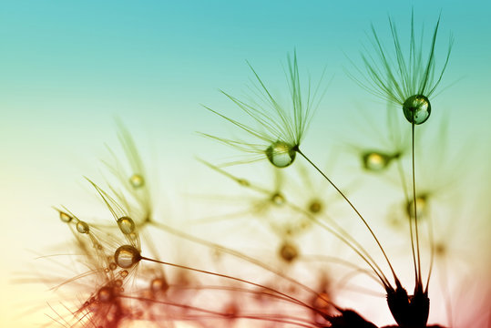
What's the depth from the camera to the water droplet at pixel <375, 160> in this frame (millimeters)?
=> roughly 44 millimeters
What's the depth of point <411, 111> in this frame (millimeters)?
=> roughly 38 millimeters
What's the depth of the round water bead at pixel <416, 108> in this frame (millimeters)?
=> roughly 37 millimeters
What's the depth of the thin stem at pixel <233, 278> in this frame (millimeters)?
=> roughly 36 millimeters
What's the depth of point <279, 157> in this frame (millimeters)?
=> roughly 37 millimeters
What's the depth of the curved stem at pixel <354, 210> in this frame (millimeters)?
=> roughly 36 millimeters
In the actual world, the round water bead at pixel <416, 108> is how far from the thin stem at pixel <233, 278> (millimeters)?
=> roughly 14 millimeters
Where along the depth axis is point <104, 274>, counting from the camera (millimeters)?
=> roughly 41 millimeters
